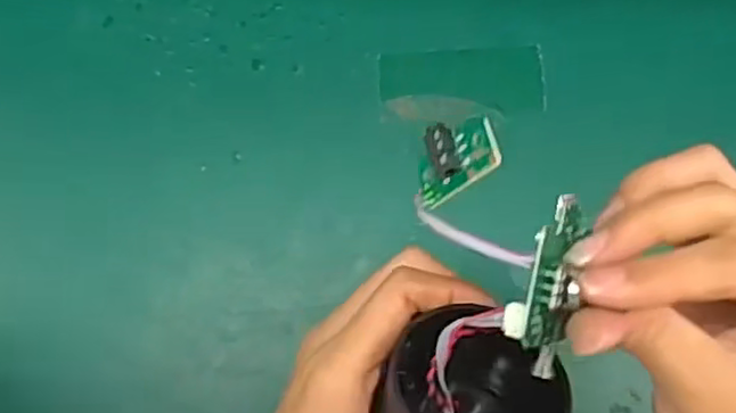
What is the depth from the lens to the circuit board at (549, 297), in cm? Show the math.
Edge pixels: (574, 195), (539, 378)
Real span parallel to the image plane ≈ 5.4 cm
Span in the image = √((574 − 539)² + (378 − 195)²) = 186 px
Focal length ≈ 740 px
Distance from the camera = focal length × real span / span in the image = 740 × 5.4 / 186 = 21.5 cm
